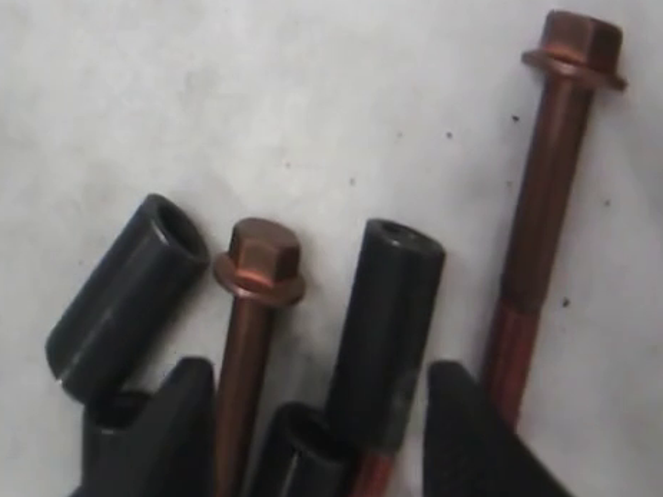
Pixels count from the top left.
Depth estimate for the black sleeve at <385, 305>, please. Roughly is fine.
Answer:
About 0.13 m from the camera.
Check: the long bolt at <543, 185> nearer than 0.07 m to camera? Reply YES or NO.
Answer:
NO
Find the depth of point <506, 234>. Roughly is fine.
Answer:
Estimated at 0.14 m.
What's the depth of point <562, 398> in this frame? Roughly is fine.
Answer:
The depth is 0.15 m.
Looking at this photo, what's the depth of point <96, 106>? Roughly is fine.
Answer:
About 0.15 m.
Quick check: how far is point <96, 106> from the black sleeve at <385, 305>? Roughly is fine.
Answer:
Roughly 0.07 m in a straight line.
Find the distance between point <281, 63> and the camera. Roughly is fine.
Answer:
Approximately 0.14 m.
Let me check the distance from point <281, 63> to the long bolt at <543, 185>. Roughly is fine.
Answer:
Around 0.06 m, point to point.
